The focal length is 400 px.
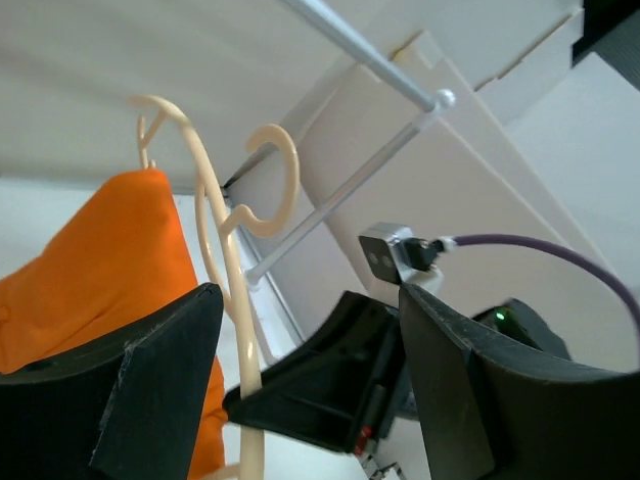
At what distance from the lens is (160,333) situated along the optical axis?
0.094 metres

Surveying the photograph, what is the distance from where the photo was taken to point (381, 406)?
26.4 centimetres

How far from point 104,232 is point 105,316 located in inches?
2.79

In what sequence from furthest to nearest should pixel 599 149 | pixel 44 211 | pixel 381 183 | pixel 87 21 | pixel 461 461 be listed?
pixel 599 149 > pixel 381 183 > pixel 44 211 > pixel 87 21 > pixel 461 461

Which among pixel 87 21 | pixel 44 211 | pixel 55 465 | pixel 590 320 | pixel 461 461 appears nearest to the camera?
pixel 55 465

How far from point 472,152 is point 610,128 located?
183.2 cm

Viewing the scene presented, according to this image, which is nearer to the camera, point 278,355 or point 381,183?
point 278,355

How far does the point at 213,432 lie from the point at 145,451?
24.1cm

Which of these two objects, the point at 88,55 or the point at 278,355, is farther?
the point at 278,355

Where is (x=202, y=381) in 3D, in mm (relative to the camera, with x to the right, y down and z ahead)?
(-37, 45, 126)

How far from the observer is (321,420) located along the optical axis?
261 mm

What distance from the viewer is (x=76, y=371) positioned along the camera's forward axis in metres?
0.069

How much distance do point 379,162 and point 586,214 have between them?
1.993 meters

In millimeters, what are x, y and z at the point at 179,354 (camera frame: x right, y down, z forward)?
(-37, 30, 105)

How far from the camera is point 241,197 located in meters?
0.979

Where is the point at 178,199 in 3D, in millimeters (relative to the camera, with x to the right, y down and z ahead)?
(-289, -82, 819)

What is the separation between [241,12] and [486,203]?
0.524 meters

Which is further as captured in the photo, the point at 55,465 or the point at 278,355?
the point at 278,355

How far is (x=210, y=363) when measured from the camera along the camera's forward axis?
0.438 feet

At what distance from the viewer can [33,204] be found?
0.587 metres

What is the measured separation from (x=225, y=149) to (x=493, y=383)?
0.833m

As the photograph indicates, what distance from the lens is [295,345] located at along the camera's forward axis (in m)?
0.826

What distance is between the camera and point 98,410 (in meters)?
0.067
